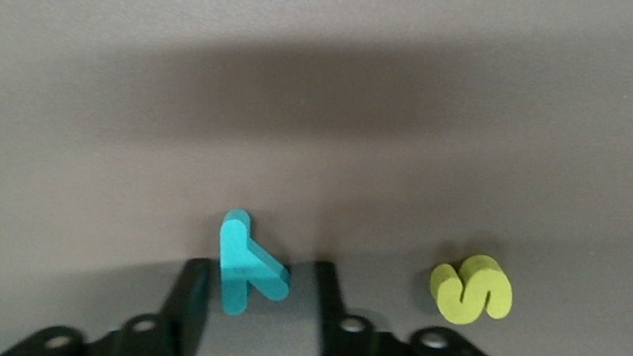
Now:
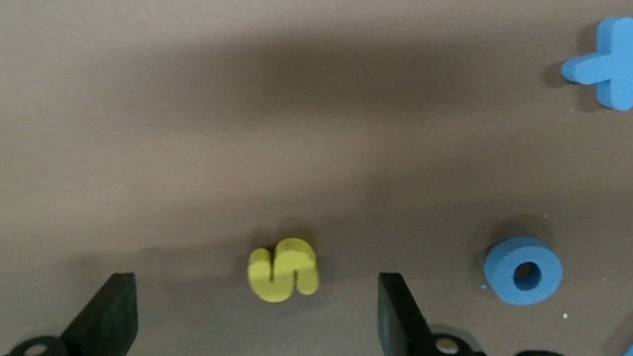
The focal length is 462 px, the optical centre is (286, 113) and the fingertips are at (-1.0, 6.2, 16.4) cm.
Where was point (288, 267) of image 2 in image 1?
[481, 287]
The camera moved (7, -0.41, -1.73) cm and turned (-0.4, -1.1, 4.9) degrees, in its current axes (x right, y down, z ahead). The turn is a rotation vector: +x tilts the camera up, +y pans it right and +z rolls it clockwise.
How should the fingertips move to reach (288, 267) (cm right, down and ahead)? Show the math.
Match in image 1: (481, 287)
Lens distortion: small
Corrected for the turn = (481, 287) rotated by (0.4, 1.1, -4.9) degrees = (505, 267)
Disparity in x = 505 - 288 = 217 px
Pixels from centre = 505 - 286 = 219 px
Depth = (focal length × move right - pixels from centre × move ahead) / disparity = (462 × 7 - 219 × (-1.73)) / 217 = (3234 - (-378.87)) / 217 = 3612.87 / 217 = 16.6 cm
Right of the camera = (x - centre x) × depth / focal length = (288 - 286) × 16.6 / 462 = 0.1 cm
Down from the camera = (y - centre y) × depth / focal length = (267 - 113) × 16.6 / 462 = 5.5 cm
Offset = (right, down, depth) - fingertips = (0.1, 5.5, 16.6) - (-1.0, 6.2, 16.4) = (1.1, -0.7, 0.2) cm
Would the fingertips close on that exact spot? yes
